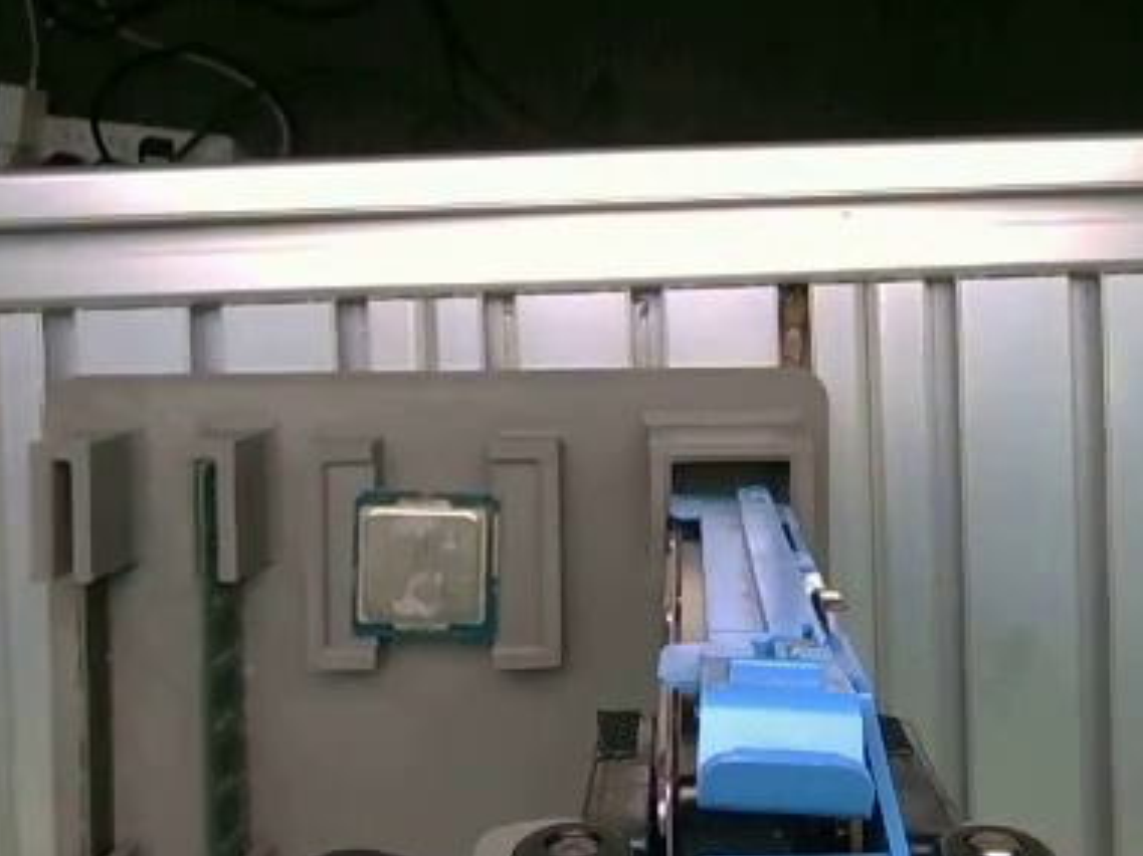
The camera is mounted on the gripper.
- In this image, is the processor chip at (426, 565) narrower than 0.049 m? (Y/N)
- Y
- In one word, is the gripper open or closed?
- Closed
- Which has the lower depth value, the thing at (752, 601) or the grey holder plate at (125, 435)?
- the thing at (752, 601)
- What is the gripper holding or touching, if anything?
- It appears to be holding a blue plastic part with some metal on it, at the slot on the right side of the grey plate.
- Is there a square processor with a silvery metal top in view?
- Yes, a square processor with a silvery metal top sits on the grey plate.
